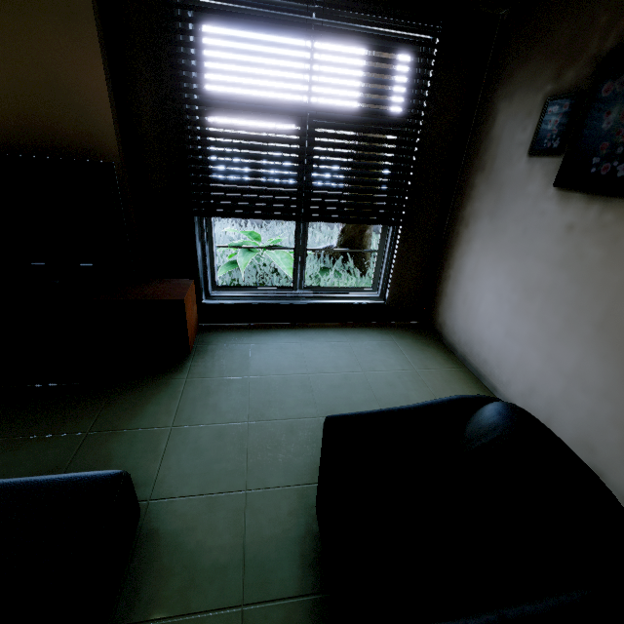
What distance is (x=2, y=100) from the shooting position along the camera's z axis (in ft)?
7.17

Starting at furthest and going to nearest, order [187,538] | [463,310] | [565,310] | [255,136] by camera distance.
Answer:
1. [463,310]
2. [255,136]
3. [565,310]
4. [187,538]

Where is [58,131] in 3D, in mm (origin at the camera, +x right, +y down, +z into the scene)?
(-1879, -1338, 2309)

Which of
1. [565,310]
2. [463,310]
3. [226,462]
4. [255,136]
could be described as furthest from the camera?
[463,310]

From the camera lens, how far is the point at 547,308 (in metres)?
2.15

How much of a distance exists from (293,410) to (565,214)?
2251 mm

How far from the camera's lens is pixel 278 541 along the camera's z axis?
4.96ft

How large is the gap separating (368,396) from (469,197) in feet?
6.81

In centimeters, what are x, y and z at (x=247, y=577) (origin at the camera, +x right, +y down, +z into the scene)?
(-29, 117, 137)

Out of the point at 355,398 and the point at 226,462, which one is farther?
the point at 355,398

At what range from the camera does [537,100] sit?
87.2 inches

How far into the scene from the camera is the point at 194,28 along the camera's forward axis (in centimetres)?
227

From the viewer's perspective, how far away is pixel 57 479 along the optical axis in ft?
4.32

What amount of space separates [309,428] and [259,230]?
23.8ft

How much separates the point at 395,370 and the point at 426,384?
29 cm

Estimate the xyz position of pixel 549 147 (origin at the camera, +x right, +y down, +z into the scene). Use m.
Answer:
(1.61, -1.11, 2.12)

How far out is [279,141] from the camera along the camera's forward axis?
2602 millimetres

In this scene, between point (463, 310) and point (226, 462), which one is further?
point (463, 310)

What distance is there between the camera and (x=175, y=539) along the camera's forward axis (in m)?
1.49

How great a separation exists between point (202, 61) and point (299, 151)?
95 centimetres

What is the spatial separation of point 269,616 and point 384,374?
183 cm

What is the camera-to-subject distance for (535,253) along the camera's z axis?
2.23 meters
